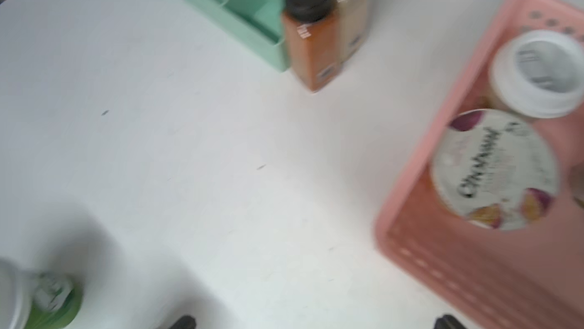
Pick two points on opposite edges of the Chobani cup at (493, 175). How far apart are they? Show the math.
Physical size: about 9.5 cm
Edges: (468, 220), (524, 121)
Size in pixels = sqrt((524 - 468)^2 + (220 - 121)^2) = 114 px
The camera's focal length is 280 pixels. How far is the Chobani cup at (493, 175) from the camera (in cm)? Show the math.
Distance from the camera = focal length * physical size / size in pixels = 280 * 9.5 / 114 = 23.3 cm
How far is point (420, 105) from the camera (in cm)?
30.7
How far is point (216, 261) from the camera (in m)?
0.269
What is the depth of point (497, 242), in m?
0.260
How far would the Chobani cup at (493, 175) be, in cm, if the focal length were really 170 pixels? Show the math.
Distance from the camera = focal length * physical size / size in pixels = 170 * 9.5 / 114 = 14.2 cm
